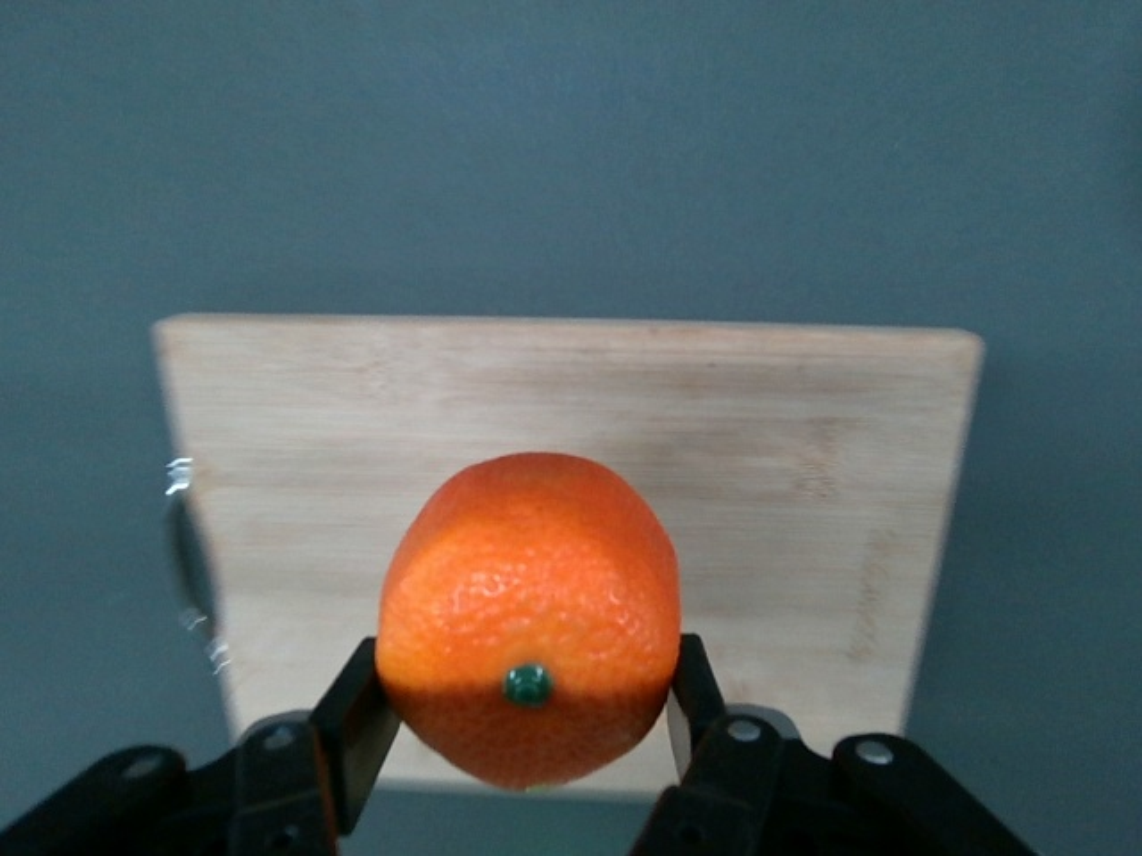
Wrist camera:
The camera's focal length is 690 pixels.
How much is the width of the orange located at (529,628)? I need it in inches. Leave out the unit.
2.3
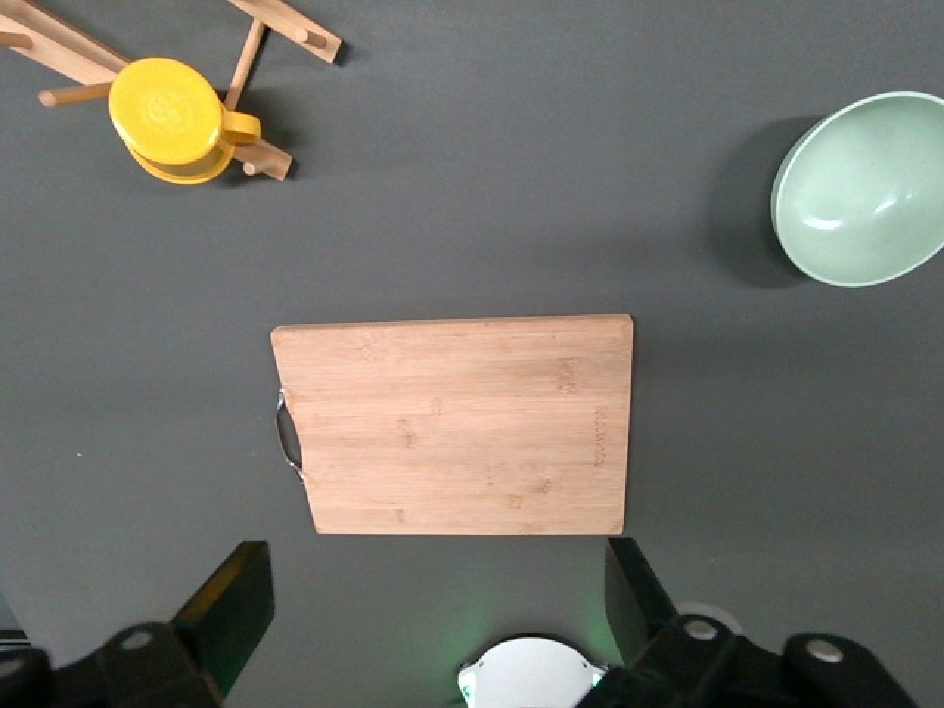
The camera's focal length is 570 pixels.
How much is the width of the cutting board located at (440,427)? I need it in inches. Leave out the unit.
12.8
